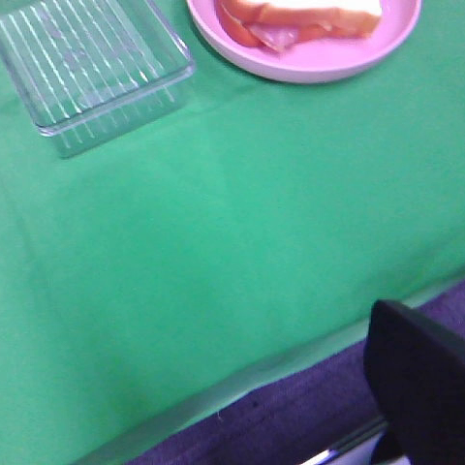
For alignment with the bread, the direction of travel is right.
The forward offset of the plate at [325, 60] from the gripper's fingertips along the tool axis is 0.340m.
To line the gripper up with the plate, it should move 0.137m to the right and 0.046m up.
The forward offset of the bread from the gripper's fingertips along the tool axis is 0.334m.
